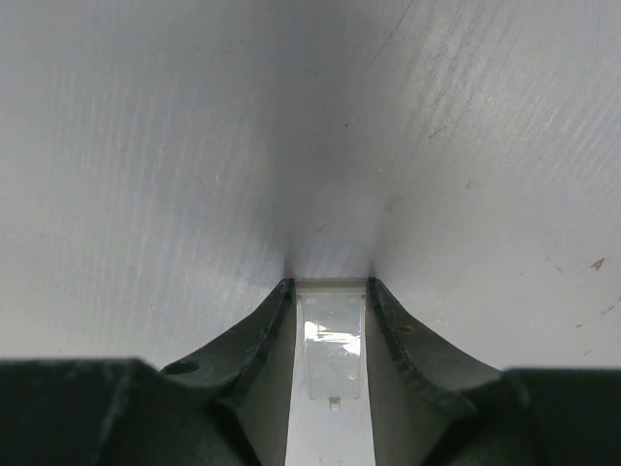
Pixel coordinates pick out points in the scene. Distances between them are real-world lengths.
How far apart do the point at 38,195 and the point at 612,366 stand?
0.772 ft

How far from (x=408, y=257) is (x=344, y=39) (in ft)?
0.242

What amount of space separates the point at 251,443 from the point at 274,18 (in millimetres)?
97

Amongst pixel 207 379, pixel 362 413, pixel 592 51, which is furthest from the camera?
pixel 362 413

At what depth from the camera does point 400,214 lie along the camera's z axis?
0.136 m

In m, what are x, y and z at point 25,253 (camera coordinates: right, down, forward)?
(-0.100, 0.007, 0.153)

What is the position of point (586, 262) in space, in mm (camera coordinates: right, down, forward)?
(98, 11, 142)

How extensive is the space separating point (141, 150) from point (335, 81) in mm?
62

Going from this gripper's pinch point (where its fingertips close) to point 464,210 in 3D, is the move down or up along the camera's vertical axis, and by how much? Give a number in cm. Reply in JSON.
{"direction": "up", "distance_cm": 2.7}

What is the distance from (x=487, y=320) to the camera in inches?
6.25

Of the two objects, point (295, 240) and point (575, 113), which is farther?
point (295, 240)

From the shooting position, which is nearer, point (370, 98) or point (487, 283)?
point (370, 98)

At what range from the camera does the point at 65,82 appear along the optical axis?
0.392 ft

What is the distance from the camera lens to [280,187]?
13.3 centimetres

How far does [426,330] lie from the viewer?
0.094 meters

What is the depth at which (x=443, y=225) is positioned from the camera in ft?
0.450

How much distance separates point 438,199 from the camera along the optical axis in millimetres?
132

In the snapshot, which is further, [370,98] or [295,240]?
[295,240]

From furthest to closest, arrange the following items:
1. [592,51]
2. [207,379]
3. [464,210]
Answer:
[464,210]
[592,51]
[207,379]

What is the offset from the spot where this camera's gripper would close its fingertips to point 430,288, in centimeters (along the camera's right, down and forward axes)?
(3.6, 0.1, 0.3)

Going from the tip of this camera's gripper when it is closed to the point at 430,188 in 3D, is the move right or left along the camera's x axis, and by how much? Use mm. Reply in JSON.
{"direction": "right", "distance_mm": 30}

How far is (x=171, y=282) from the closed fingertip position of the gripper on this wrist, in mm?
59

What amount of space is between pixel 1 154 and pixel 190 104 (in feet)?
0.205

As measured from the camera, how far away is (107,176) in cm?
13.4

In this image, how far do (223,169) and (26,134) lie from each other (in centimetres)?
5.8

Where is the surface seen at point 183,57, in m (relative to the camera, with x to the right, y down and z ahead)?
(-0.034, -0.047, 0.114)

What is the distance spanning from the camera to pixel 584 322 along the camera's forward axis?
157 mm
